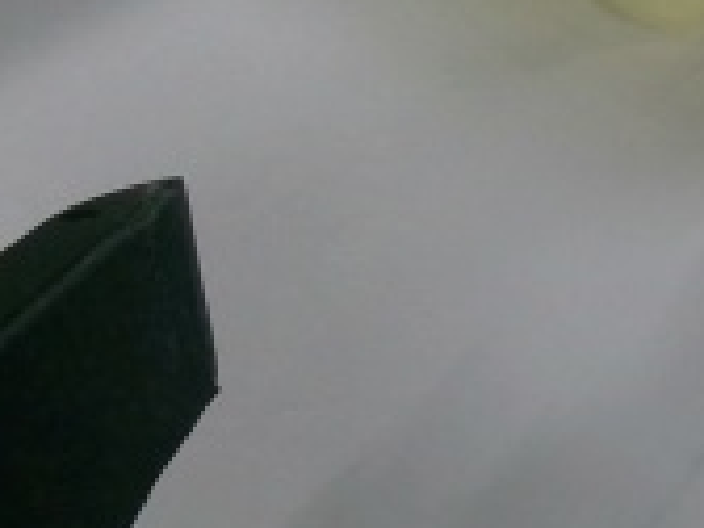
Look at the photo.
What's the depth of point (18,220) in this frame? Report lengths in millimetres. 166
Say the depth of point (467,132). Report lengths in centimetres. 16.8
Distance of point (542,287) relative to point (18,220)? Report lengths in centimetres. 8.8
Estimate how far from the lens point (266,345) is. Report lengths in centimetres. 14.9
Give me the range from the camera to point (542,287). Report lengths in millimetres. 149
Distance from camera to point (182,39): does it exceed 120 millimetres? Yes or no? yes
